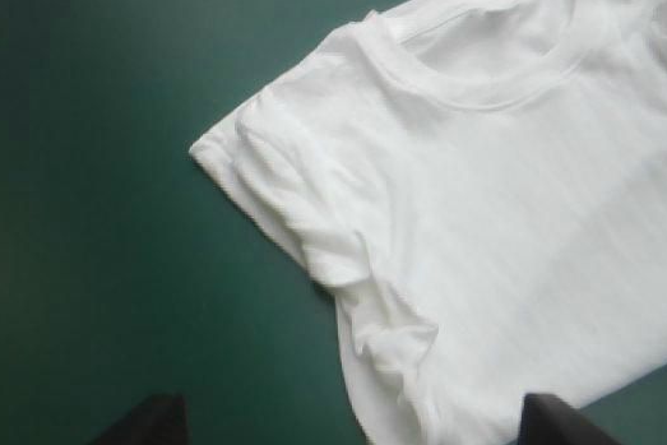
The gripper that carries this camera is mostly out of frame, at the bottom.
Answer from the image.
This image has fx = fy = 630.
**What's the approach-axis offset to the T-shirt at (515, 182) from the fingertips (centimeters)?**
about 30.1 centimeters

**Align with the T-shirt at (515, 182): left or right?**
right

